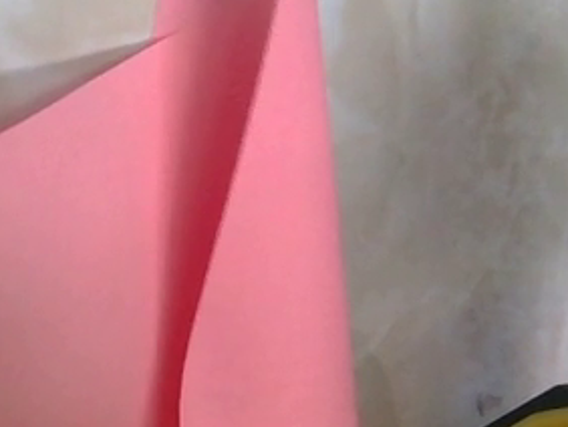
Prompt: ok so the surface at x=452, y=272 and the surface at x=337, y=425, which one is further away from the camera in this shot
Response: The surface at x=452, y=272.

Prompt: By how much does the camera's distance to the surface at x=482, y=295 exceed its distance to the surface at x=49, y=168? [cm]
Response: 9.9 centimetres.

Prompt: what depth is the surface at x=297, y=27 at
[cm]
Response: 11.0 centimetres.

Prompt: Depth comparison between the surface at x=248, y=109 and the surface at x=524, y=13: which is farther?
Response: The surface at x=524, y=13.

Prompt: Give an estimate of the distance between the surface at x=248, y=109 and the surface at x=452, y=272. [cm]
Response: 8.1 centimetres.

